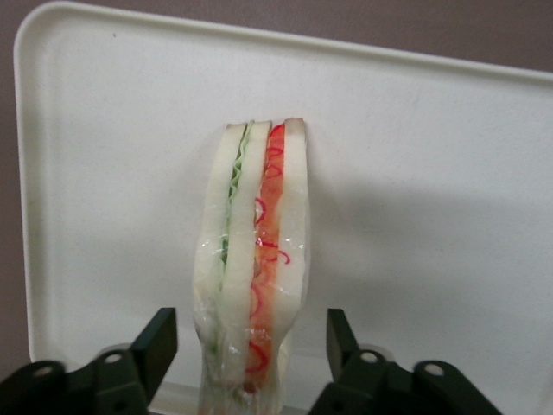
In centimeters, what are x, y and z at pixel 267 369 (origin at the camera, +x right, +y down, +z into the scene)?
(-0.5, 6.2, 13.2)

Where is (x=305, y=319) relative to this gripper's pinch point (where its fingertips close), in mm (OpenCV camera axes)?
(30, 21, 66)

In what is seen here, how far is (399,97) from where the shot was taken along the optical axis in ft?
0.62

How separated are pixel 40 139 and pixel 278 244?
0.591ft

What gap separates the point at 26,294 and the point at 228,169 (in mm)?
201

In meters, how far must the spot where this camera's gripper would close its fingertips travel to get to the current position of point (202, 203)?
0.09

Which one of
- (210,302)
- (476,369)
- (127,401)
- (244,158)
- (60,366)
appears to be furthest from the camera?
(476,369)

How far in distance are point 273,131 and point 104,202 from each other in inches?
4.88

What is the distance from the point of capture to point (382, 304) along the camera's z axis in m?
0.22

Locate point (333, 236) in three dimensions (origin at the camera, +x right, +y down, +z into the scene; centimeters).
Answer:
(3.5, 1.5, 21.3)

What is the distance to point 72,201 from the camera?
22.4cm

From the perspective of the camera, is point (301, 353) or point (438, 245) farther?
point (301, 353)

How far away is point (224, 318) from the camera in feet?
0.43

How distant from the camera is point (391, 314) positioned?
22.3 cm

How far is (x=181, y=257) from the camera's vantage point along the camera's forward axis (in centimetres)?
22.7

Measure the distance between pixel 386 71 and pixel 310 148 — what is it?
0.06 meters

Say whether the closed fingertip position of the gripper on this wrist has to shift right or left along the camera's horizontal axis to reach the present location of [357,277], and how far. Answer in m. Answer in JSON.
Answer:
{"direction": "right", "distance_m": 0.063}

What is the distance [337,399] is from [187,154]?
16.6cm

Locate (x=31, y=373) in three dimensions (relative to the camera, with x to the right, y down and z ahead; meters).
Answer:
(-0.074, 0.048, 0.099)

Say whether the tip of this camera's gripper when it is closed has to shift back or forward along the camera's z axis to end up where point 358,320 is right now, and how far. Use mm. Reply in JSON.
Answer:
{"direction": "forward", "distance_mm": 62}

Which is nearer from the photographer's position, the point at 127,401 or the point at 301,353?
the point at 127,401

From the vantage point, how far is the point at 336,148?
0.20m

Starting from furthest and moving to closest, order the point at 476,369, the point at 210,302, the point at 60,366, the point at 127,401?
the point at 476,369 > the point at 210,302 > the point at 60,366 > the point at 127,401

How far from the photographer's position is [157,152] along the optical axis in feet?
0.69

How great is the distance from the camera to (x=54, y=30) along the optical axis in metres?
0.20

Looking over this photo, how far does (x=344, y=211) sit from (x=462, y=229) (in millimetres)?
73

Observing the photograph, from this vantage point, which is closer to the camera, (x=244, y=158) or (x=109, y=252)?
(x=244, y=158)
